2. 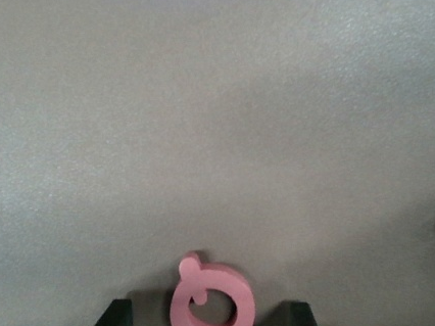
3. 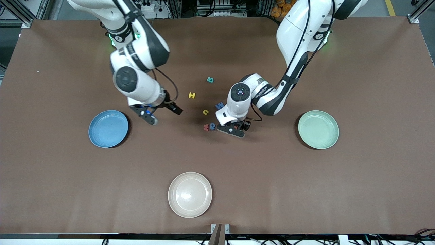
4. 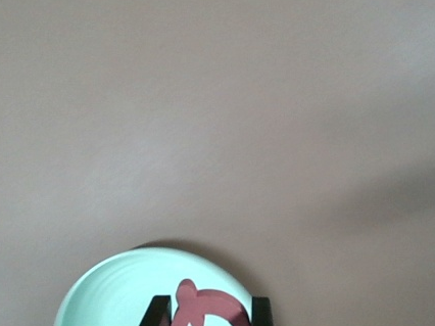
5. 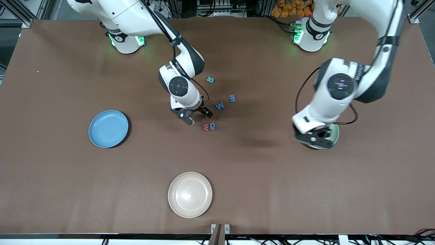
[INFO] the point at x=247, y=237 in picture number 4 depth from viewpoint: 0.352 metres
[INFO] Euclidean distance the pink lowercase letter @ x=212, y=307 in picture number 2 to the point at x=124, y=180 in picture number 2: 0.060 metres
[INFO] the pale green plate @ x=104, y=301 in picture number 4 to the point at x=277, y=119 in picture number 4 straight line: 0.233 metres
